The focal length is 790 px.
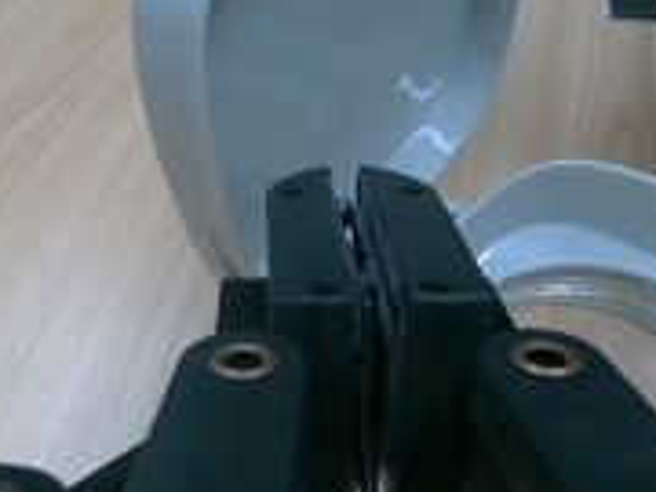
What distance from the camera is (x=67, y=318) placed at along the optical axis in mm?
255

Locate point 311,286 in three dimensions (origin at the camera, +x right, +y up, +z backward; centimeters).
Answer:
(-0.2, -0.4, -8.8)

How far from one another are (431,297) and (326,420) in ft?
0.06

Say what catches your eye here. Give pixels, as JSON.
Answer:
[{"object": "lid", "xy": [333, 12]}]

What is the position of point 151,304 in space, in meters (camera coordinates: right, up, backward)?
(-0.059, -0.019, -0.259)

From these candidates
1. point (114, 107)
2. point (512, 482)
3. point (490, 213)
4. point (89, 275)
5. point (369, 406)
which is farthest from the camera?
point (114, 107)

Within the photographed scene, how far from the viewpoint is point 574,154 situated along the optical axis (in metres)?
0.30

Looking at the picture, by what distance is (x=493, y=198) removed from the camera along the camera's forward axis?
0.492 ft

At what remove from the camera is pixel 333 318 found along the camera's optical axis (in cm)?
8.5

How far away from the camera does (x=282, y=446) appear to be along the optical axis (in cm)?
6.5

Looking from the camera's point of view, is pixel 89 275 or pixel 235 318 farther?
pixel 89 275

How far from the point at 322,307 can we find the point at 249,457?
0.03 metres

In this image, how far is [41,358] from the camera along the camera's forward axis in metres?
0.25

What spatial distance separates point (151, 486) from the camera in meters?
0.06

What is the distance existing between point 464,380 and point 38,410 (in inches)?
7.34

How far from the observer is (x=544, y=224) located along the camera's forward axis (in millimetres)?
157

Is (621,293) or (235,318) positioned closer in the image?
(235,318)
